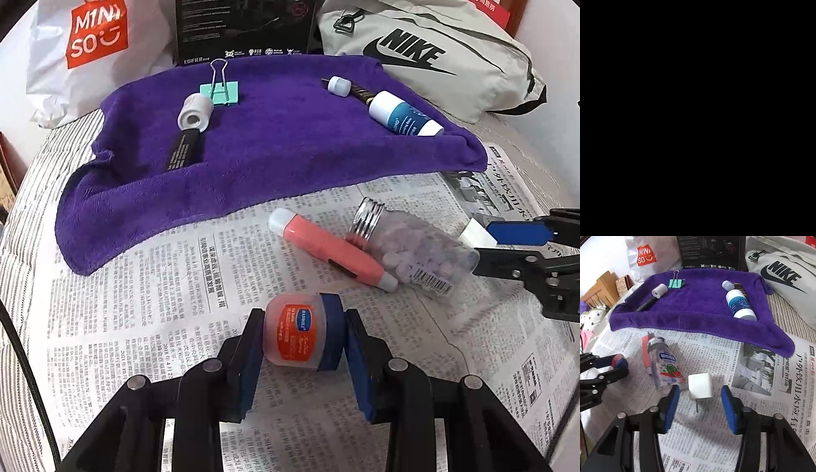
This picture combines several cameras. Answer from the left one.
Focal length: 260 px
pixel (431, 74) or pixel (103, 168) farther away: pixel (431, 74)
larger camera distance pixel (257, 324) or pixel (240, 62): pixel (240, 62)
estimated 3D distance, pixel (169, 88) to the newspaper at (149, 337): 0.269 m
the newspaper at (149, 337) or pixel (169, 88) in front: the newspaper at (149, 337)
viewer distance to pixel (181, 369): 0.112 m
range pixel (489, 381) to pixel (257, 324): 0.152 m
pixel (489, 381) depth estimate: 0.108 m
